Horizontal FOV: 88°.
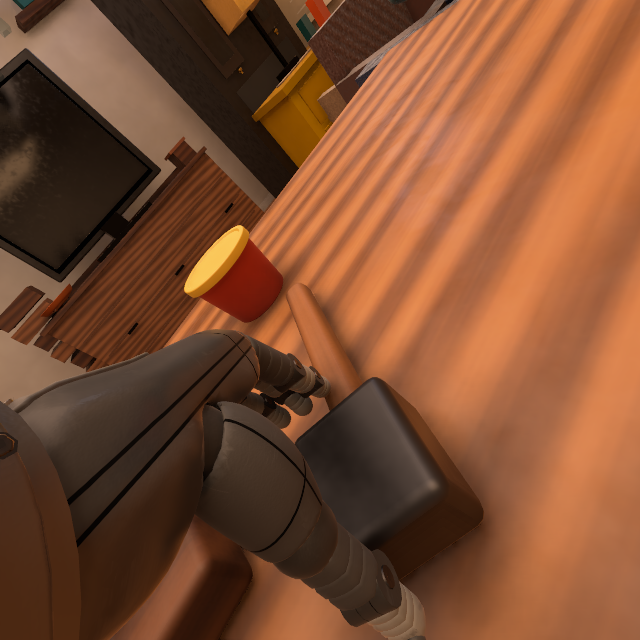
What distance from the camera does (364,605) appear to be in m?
0.09

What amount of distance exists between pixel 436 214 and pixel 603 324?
14.7cm

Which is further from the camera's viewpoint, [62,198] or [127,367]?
[62,198]

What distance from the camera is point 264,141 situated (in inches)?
106.05

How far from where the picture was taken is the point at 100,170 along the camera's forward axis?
7.760ft

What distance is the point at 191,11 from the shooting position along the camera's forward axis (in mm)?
2260

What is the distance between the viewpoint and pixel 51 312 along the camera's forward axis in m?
2.17

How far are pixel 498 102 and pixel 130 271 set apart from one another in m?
2.60

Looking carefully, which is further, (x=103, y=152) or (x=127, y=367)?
(x=103, y=152)

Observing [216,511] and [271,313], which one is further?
[271,313]

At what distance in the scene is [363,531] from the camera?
0.361 feet

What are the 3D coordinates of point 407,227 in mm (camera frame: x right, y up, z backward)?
(71, 75, -270)

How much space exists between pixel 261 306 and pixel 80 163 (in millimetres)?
2740

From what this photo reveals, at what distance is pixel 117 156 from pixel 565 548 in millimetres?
3053

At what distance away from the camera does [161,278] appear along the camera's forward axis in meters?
2.51

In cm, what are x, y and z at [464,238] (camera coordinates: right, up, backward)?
(9.6, 5.4, -21.9)

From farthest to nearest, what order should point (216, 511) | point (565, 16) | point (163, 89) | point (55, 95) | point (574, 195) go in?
point (163, 89)
point (55, 95)
point (565, 16)
point (574, 195)
point (216, 511)

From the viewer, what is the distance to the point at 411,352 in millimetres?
193

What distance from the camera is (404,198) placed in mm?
300

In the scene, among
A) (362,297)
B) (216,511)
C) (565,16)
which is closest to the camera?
(216,511)

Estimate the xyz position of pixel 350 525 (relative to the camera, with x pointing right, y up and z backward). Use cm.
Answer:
(1.0, -7.1, -11.4)

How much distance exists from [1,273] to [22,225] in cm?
77.1

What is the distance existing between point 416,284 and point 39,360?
359.7 centimetres
